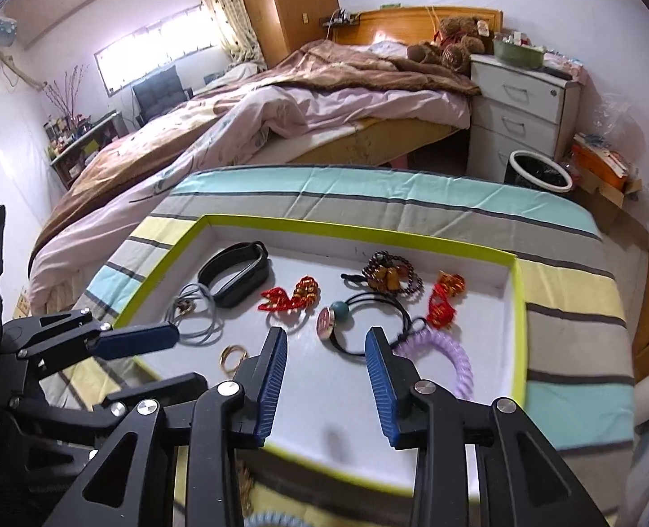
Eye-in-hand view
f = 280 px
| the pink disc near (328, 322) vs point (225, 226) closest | the pink disc near (328, 322) |
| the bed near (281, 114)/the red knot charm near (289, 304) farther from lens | the bed |
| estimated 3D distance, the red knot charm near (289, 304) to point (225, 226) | 12 cm |
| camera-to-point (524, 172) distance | 65 cm |
